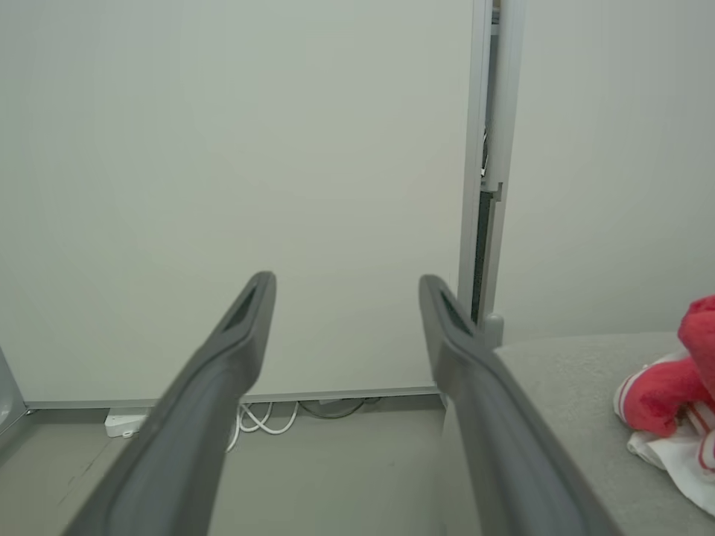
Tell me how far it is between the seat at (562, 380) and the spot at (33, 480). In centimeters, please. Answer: It comes to 93.3 centimeters.
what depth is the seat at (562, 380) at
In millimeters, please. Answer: 371 millimeters.
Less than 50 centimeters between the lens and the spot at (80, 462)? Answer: no
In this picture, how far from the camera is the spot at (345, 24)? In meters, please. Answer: 0.539 meters or so.
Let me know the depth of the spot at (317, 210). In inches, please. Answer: Approximately 25.1 inches.
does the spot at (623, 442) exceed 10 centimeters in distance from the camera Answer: yes
